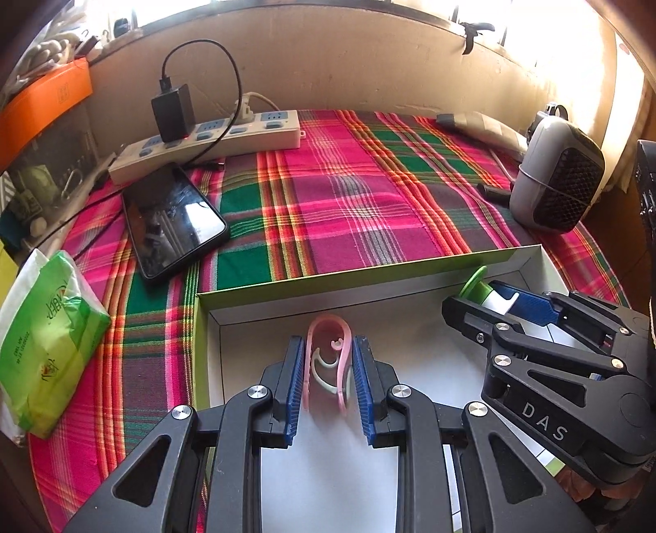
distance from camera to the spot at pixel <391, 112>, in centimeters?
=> 39.4 cm
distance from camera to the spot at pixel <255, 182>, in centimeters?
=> 21.5 cm
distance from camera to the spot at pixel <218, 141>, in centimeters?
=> 22.8 cm
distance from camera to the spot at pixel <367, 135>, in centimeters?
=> 29.5 cm
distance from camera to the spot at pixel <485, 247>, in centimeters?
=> 19.0 cm
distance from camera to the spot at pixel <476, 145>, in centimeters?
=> 32.8 cm
